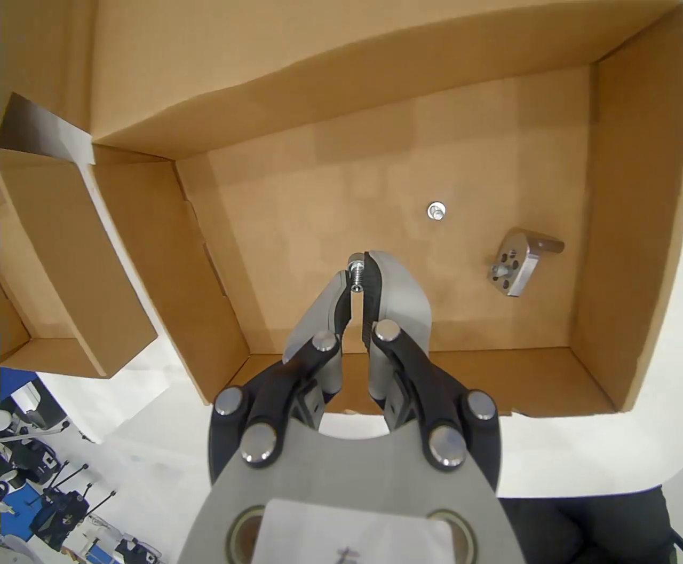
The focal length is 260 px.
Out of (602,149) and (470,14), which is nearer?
(470,14)

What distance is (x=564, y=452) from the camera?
252mm

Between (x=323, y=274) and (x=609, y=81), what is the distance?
221 mm

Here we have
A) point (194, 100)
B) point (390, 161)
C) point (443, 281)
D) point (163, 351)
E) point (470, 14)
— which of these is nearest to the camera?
point (470, 14)

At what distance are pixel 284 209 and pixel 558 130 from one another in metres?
0.19

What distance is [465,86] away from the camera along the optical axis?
15.6 centimetres

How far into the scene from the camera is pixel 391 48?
11.1 centimetres

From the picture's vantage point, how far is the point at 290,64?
0.11m

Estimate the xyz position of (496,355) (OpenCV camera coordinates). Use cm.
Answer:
(12.3, 7.4, 21.1)

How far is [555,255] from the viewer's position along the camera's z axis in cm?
18.2

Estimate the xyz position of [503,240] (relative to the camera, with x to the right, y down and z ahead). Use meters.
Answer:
(0.113, -0.020, 0.185)

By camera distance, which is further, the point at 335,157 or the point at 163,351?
the point at 163,351

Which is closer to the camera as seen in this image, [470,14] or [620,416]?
[470,14]

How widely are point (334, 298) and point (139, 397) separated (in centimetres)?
44.6

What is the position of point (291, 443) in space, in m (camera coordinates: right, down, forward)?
(-0.014, 0.042, 0.059)

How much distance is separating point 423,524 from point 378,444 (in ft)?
0.06

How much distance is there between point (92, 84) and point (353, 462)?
0.24 meters

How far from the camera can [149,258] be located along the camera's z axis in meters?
0.18

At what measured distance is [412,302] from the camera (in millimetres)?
104

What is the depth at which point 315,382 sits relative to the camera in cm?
8.2

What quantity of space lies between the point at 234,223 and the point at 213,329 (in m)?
0.10

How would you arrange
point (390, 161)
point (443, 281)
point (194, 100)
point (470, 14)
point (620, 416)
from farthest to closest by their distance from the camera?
point (620, 416) → point (443, 281) → point (390, 161) → point (194, 100) → point (470, 14)

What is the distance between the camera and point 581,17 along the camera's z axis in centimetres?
9.4
